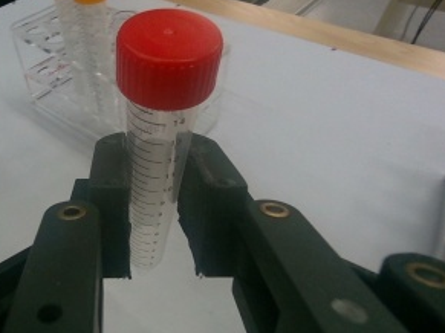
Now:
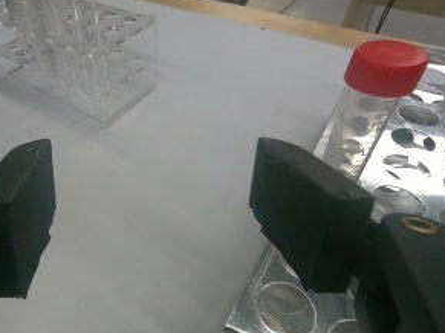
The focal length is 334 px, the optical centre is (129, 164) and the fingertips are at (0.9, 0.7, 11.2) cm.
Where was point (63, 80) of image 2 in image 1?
[108, 115]
